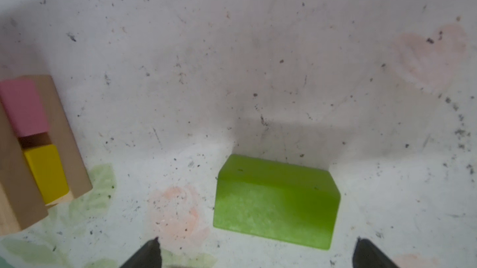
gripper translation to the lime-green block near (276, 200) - 11 mm right / 9 mm up / 20 mm forward
